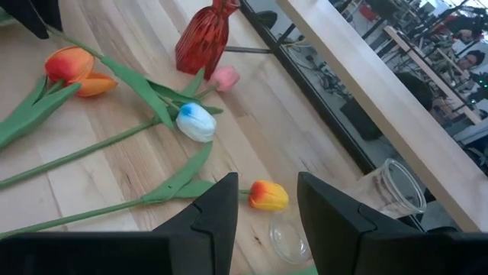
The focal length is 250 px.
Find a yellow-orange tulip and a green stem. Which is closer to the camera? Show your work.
Yellow-orange tulip: pixel (268, 195), depth ≈ 26.5 cm
Green stem: pixel (43, 168), depth ≈ 18.8 cm
Depths: 18.8 < 26.5
Closer to the camera: green stem
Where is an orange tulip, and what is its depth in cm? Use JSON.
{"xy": [70, 63], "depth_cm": 22.0}
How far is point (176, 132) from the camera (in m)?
0.280
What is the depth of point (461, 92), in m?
2.506
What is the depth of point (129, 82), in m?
0.248
